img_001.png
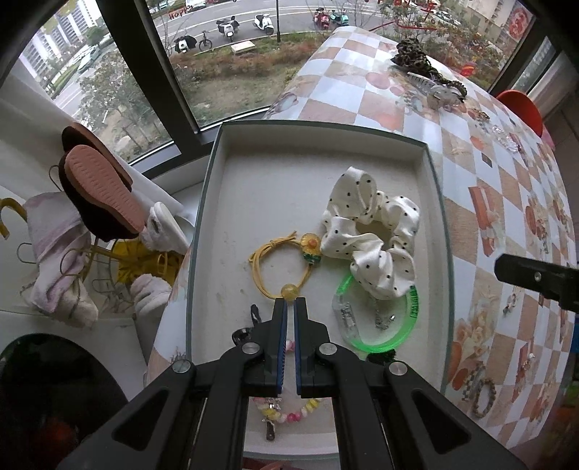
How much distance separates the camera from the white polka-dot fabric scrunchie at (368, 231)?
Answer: 17.6 centimeters
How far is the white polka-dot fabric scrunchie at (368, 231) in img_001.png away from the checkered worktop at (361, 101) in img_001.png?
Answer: 19.3 centimeters
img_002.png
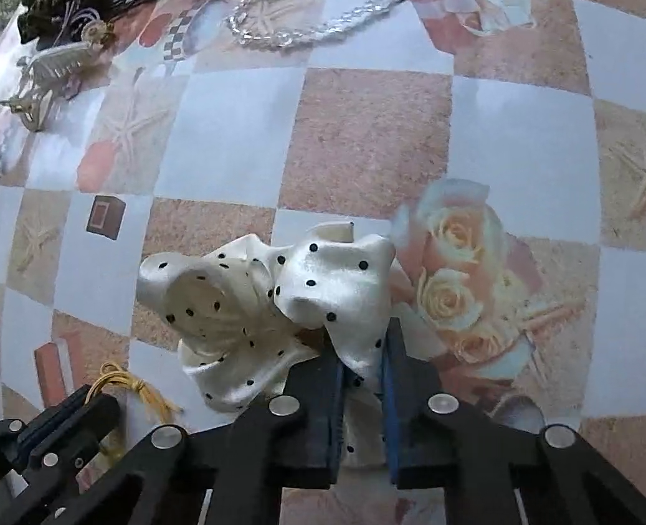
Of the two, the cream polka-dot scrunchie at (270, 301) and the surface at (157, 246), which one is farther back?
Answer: The surface at (157, 246)
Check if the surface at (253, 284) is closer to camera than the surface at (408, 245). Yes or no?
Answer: Yes
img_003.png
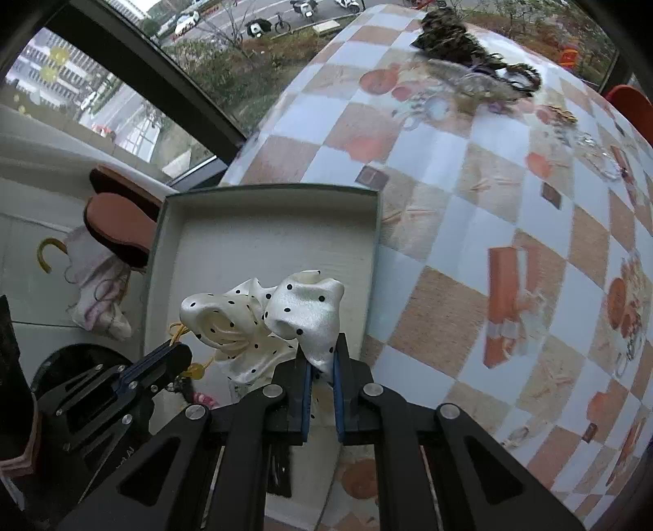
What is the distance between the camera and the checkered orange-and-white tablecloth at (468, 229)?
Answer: 17.0 centimeters
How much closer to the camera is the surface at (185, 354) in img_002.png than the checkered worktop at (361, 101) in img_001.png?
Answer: 11.5 centimeters
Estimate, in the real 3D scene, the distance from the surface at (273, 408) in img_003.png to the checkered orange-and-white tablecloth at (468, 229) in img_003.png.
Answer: 18.4 centimeters
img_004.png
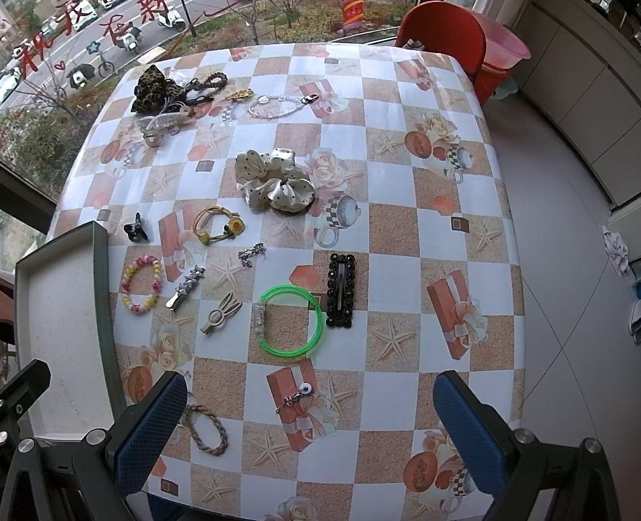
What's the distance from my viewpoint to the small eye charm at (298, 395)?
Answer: 28.4 centimeters
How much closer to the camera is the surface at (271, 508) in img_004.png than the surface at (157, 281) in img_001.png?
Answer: 30.5 centimeters
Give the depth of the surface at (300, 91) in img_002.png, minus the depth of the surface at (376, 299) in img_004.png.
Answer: -16.4 centimeters
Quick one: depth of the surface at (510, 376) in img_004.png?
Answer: 28.0 centimeters
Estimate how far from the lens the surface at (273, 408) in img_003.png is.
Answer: 7.2 centimeters
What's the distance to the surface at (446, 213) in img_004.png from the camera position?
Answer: 35.2 centimeters
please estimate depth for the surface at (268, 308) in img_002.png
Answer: 11.5 centimeters
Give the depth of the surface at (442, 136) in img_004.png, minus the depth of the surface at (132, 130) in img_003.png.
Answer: -178.8 centimeters
